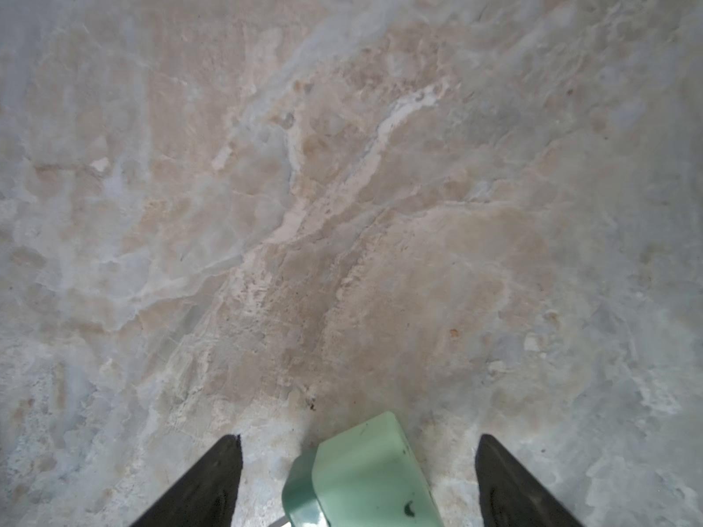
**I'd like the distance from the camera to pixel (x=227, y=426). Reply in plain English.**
It's about 12.1 centimeters away.

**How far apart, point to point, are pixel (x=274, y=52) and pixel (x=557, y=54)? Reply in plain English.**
~11.4 centimeters

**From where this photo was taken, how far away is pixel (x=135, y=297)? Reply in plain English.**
The depth is 12.7 centimeters.

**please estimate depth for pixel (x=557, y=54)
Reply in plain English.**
Roughly 12.3 centimeters.

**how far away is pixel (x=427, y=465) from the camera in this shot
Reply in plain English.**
11.5 centimeters, roughly.

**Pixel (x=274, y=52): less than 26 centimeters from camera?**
Yes

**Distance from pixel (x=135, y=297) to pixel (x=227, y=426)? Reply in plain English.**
That's roughly 6.5 centimeters.

